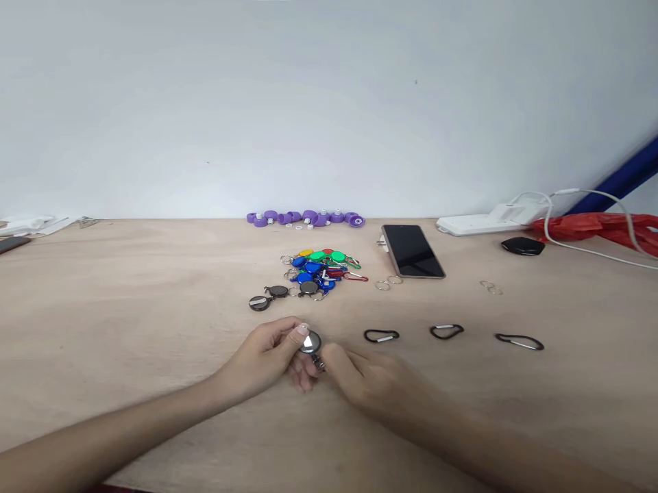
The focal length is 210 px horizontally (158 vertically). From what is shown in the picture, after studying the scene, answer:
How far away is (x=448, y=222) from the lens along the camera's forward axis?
0.606 meters

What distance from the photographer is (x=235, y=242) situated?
1.593 feet

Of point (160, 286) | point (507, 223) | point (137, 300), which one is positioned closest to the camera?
point (137, 300)

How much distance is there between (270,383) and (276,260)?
277mm

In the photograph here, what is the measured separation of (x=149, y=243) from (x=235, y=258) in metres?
0.254

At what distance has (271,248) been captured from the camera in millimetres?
472

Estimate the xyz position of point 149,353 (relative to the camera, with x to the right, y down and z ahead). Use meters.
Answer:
(-0.240, 0.194, 0.238)

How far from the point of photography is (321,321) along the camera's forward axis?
329 mm

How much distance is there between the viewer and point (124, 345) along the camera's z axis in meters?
0.238

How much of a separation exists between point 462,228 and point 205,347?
2.037 ft

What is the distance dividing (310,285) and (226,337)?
0.543ft

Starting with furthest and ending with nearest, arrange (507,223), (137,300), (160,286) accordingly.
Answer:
1. (507,223)
2. (160,286)
3. (137,300)

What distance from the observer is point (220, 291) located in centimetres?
34.5

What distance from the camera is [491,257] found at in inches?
20.90

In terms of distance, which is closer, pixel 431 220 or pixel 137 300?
pixel 137 300

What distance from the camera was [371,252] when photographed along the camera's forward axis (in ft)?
1.624

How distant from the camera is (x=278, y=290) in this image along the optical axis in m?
0.350

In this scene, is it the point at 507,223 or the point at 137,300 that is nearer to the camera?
the point at 137,300

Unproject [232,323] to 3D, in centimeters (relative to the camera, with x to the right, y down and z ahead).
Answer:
(-14.5, 15.6, 29.8)

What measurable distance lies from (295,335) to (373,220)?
0.497 m

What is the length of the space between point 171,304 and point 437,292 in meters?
0.451

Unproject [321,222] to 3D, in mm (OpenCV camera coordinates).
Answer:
(-25, -86, 575)
